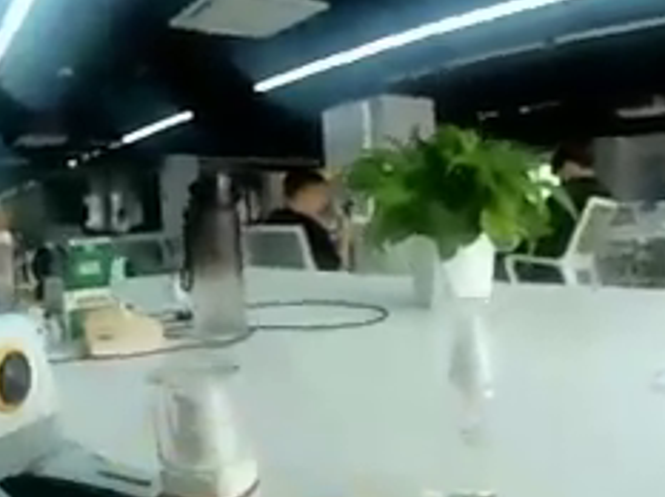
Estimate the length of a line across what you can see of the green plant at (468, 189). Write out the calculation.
Actual size ≈ 30.4 cm
Endpoints: (372, 221), (543, 166)
Size in pixels = √((543 − 372)² + (221 − 166)²) = 180 px
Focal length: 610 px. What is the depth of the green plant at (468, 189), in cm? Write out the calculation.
Distance from the camera = focal length × actual size / size in pixels = 610 × 30.4 / 180 = 103.0 cm
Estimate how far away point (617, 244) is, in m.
3.237
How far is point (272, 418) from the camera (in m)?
0.493
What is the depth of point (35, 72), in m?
4.931
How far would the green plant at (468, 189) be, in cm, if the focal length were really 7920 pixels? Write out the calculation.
Distance from the camera = focal length × actual size / size in pixels = 7920 × 30.4 / 180 = 1337.6 cm
